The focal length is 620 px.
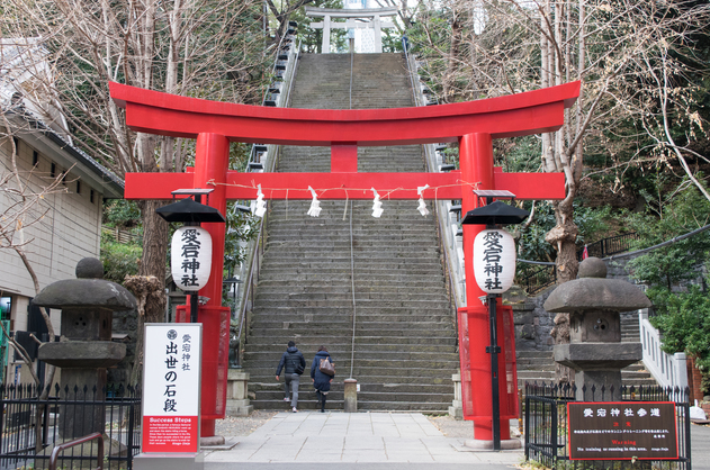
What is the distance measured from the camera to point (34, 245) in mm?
13780

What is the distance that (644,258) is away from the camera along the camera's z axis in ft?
52.6

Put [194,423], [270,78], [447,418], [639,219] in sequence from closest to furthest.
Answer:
1. [194,423]
2. [447,418]
3. [639,219]
4. [270,78]

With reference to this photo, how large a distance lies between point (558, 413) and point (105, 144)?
29.2 feet

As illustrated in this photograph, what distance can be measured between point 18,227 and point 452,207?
9.74 metres

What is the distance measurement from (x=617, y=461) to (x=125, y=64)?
9408mm

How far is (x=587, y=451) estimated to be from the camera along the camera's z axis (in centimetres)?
665

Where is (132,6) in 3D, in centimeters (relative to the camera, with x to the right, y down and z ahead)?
(-373, -384, 1041)

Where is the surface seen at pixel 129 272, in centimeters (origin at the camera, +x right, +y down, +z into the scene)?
(-612, 103, 1689)

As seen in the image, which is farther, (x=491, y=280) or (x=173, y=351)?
(x=491, y=280)

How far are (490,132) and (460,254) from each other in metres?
5.25

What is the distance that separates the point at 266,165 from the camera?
1937 cm

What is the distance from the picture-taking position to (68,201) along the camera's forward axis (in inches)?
621

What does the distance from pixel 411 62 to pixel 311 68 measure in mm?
4994

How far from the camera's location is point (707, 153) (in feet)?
67.2

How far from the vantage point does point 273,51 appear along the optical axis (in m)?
32.5

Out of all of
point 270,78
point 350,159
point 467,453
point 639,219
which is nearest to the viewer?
point 467,453

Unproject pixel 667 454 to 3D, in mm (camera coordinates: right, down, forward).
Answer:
(3370, 2370, 6680)

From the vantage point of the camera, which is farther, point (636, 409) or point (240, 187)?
point (240, 187)

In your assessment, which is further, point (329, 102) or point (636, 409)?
point (329, 102)

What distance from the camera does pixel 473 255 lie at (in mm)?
9021

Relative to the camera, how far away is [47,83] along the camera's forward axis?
10.3 metres

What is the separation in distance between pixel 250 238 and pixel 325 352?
386cm
